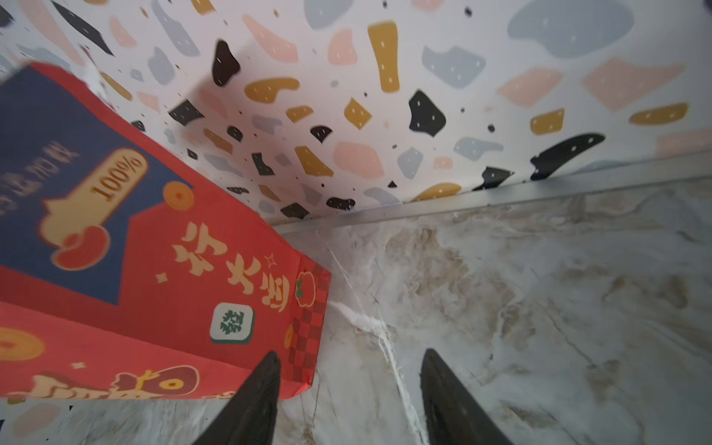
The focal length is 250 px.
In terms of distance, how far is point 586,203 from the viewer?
18.3cm

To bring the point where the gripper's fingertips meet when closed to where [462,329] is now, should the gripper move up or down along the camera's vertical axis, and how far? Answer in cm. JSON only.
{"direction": "down", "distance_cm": 2.5}

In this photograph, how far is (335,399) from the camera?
21.1cm

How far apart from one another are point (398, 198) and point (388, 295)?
125 mm

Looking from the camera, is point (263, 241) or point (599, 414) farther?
point (263, 241)

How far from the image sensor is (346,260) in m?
0.29

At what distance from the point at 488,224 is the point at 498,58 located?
0.12m

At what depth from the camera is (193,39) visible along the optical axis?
8.91 inches

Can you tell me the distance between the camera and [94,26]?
0.24m

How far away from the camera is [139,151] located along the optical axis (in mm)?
144

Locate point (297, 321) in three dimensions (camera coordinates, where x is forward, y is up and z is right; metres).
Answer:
(0.230, -0.087, -0.049)

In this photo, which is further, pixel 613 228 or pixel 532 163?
pixel 532 163

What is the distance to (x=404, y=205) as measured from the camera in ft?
1.01

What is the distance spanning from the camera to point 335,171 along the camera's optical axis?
31.4cm

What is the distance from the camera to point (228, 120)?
0.30 meters

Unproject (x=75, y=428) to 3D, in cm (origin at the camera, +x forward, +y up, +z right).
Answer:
(45.5, -35.7, -50.5)

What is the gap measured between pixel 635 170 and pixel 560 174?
1.76 inches

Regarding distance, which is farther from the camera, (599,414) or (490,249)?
(490,249)

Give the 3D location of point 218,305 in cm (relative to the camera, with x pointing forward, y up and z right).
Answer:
(16.4, -5.2, -8.7)

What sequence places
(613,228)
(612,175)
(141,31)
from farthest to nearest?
(141,31), (612,175), (613,228)

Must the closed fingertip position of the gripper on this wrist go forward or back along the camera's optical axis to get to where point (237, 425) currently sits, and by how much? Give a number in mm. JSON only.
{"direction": "back", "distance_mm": 33}

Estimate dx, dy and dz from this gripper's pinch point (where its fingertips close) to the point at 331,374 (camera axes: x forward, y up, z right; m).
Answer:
(0.131, -0.080, -0.016)

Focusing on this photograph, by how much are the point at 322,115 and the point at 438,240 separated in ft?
0.54

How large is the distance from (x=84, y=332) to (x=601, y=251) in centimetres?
28.9

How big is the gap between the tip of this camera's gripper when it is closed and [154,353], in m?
0.11

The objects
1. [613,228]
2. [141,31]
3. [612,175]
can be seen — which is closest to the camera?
[613,228]

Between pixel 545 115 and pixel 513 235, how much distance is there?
0.292 feet
